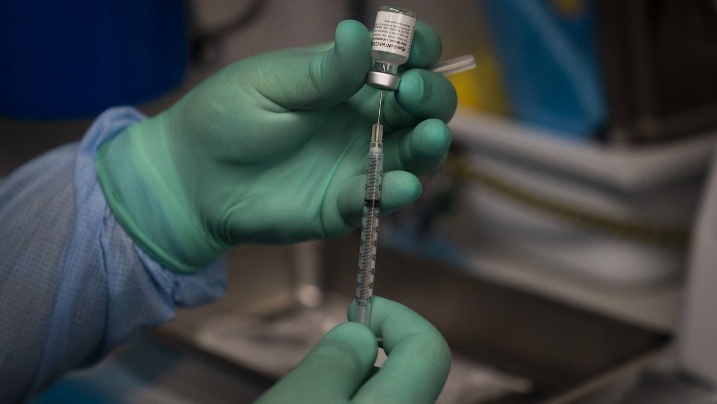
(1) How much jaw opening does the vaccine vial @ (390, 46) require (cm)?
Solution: 1.5 cm
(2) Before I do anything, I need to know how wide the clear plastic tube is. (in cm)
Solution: 0.6 cm
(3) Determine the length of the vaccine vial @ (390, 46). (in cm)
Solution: 3.1 cm
